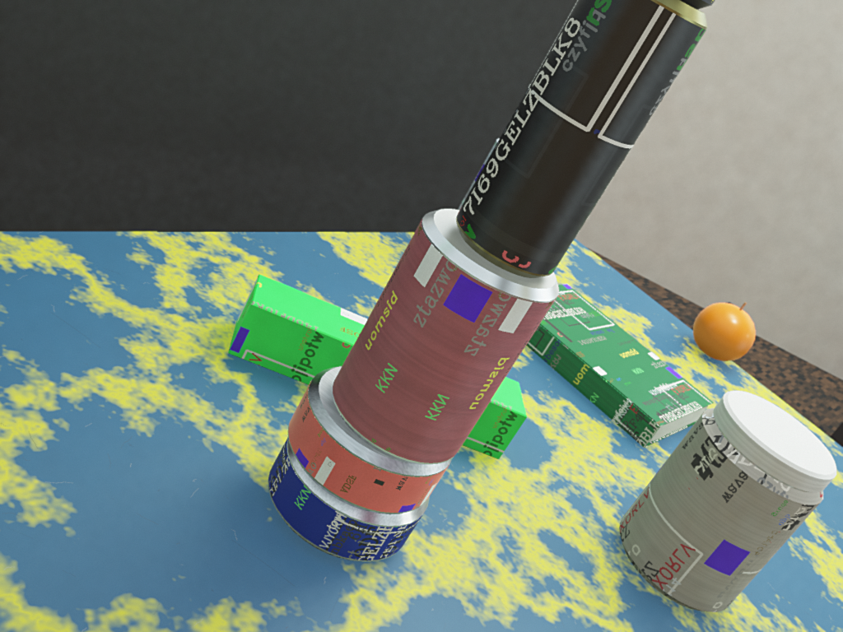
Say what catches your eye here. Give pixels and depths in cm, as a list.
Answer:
- can (437, 346): 43.0 cm
- jar (725, 501): 57.1 cm

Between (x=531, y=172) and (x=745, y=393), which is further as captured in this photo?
(x=745, y=393)

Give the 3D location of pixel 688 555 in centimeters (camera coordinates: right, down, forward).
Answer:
(16.7, 15.0, 58.9)

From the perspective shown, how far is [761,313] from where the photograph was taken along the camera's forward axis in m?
4.30

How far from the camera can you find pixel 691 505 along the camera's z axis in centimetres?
58.5

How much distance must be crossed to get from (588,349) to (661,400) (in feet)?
0.25

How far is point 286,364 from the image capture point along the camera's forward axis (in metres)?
0.61

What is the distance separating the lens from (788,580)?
705 millimetres

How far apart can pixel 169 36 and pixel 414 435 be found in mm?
477

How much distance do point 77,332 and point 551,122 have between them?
12.15 inches

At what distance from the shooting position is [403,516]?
0.49m

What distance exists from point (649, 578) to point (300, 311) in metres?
0.28

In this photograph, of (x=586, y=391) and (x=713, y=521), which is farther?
(x=586, y=391)

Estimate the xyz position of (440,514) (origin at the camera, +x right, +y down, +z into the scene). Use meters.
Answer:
(0.012, 0.120, 0.566)

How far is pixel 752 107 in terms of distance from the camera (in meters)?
3.91

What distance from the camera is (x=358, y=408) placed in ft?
1.50

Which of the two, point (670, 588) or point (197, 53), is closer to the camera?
point (670, 588)

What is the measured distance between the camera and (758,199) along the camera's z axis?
4078mm
